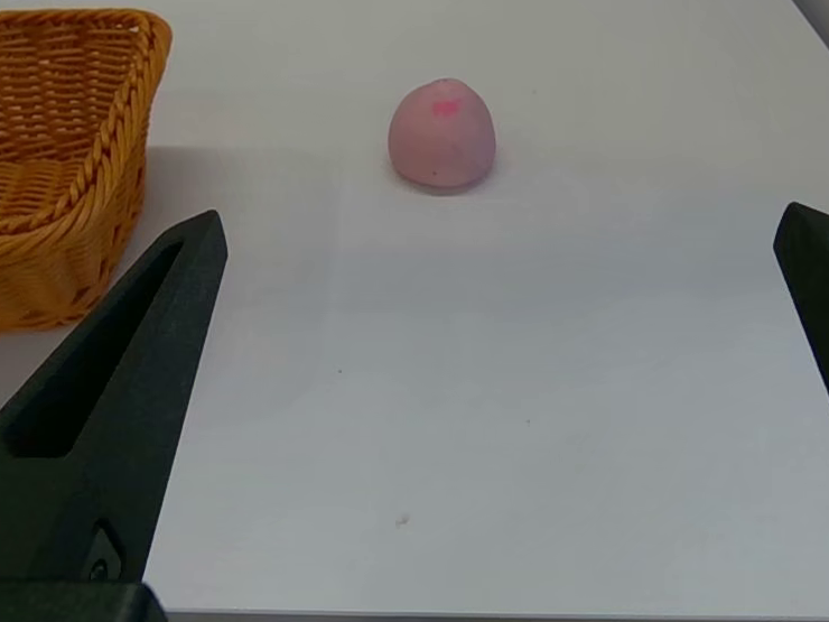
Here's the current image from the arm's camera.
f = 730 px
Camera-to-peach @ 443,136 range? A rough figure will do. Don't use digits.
Fifteen inches

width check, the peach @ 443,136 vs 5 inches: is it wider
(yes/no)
No

